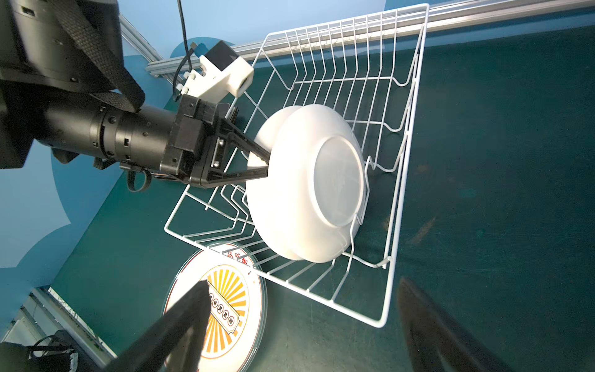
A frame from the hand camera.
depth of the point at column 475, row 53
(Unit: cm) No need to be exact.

The depth is 40 cm.

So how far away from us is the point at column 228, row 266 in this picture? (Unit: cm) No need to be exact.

I'd say 38 cm.

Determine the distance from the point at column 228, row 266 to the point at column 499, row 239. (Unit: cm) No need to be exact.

Best guess: 41 cm.

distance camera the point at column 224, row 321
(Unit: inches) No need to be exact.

The point at column 224, row 321 sits about 13 in away.

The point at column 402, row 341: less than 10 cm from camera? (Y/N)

N.

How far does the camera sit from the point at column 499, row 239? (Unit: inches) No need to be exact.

Looks like 11 in.

